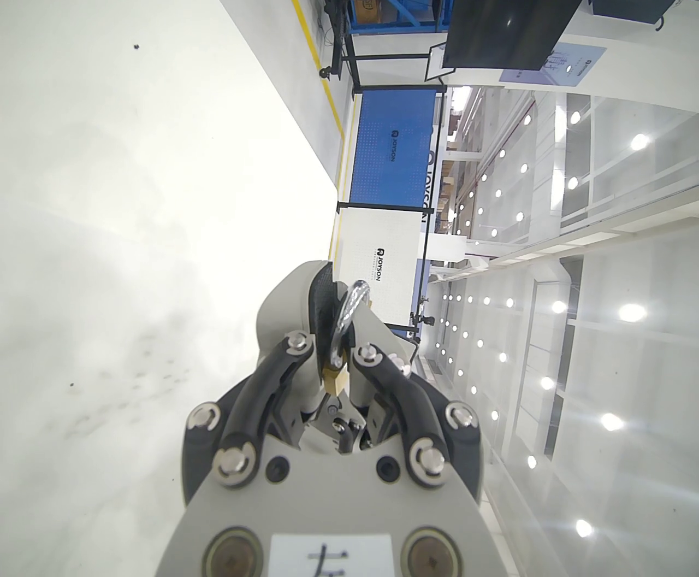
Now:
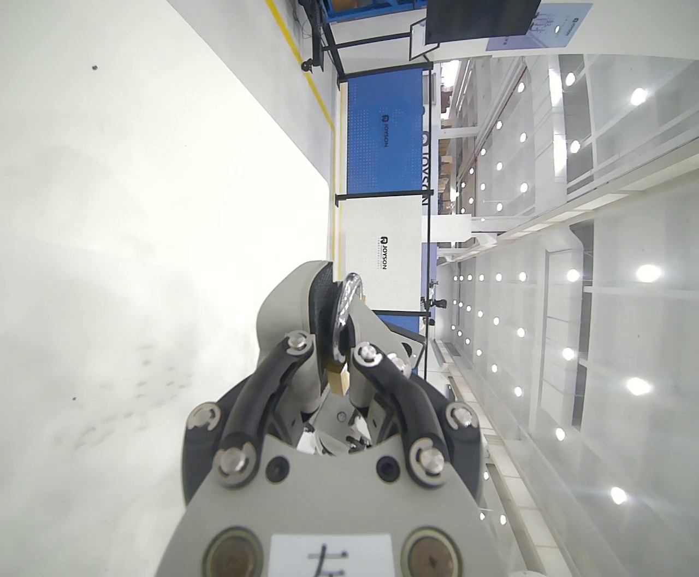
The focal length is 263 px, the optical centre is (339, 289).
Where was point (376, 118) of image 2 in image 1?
[386, 132]
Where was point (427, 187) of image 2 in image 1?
[427, 205]
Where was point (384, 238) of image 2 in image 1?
[381, 250]
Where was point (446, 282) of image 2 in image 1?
[436, 300]
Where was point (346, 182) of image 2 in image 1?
[349, 191]
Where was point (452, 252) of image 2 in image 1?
[445, 271]
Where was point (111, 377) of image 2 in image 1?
[111, 365]
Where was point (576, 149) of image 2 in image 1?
[574, 186]
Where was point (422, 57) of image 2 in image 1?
[438, 80]
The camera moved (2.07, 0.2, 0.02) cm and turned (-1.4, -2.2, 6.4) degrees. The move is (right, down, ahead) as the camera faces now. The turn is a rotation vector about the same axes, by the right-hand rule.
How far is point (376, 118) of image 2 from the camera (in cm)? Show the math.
In image 1: (386, 132)
Lens distortion: small
Corrected for the turn = (386, 132) rotated by (1.4, 2.2, -6.4) degrees = (379, 117)
Shift in x = 379 - 376 = 3 px, too small to triangulate
Estimated depth ~ 307.3 cm
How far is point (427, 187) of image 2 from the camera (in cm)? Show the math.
In image 1: (427, 205)
Lens distortion: small
Corrected for the turn = (427, 205) rotated by (1.4, 2.2, -6.4) degrees = (429, 187)
Shift in x = 429 - 427 = 2 px, too small to triangulate
Estimated depth ~ 304.1 cm
